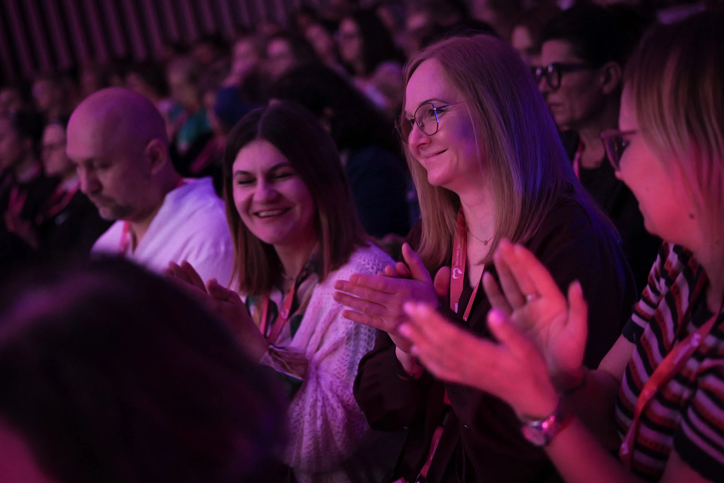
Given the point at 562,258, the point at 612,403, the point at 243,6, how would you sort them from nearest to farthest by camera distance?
the point at 612,403 < the point at 562,258 < the point at 243,6

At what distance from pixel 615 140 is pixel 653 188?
10 cm

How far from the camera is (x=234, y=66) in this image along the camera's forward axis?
556cm

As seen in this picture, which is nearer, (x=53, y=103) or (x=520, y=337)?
(x=520, y=337)

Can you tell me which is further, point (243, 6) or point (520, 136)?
point (243, 6)

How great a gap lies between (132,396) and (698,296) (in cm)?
81

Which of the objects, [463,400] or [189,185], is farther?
[189,185]

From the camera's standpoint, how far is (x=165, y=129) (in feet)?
9.43

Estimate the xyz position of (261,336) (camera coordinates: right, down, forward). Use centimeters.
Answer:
(-26, 24, 170)

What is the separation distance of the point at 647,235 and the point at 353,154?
1424 mm

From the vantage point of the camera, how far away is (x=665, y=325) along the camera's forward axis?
3.41ft

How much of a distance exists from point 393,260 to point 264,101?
2203 mm

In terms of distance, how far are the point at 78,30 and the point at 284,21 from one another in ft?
11.1

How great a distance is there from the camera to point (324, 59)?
18.1 ft

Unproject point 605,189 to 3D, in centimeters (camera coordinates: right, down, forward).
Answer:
(80, -17, 215)

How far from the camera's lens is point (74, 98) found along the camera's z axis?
6875mm

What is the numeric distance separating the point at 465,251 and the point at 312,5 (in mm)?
7935

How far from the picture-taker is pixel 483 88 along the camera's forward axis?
1.53 metres

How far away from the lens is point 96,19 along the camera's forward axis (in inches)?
380

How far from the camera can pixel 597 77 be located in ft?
7.65

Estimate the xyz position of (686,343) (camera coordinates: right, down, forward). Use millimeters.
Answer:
(475, 150, 964)

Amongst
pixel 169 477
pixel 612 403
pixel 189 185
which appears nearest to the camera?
pixel 169 477

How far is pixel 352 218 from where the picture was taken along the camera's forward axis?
80.2 inches
